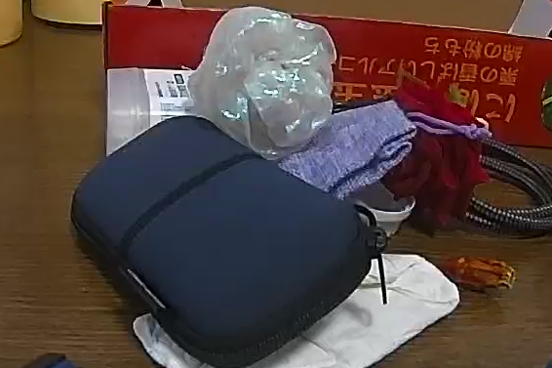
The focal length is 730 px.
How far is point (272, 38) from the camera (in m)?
0.271
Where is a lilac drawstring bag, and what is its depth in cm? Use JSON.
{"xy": [349, 147], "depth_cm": 27.3}
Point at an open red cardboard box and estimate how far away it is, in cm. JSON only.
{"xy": [510, 73], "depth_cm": 39.0}
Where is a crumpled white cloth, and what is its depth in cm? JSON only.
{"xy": [304, 358], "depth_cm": 22.8}
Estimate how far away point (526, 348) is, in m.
0.256
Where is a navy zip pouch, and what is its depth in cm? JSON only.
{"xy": [216, 239], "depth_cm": 21.9}
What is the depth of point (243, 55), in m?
0.270
